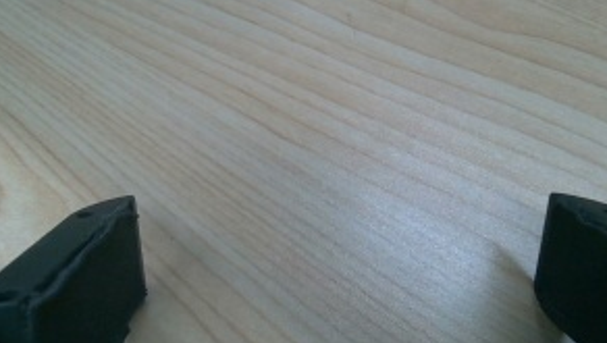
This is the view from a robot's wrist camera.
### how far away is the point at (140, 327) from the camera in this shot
9.5 centimetres

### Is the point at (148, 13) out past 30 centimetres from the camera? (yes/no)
No

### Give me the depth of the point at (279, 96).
12.5 centimetres

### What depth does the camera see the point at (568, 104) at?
12.5 centimetres

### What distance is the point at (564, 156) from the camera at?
11.6 centimetres

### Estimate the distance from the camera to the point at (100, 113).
12.2 centimetres

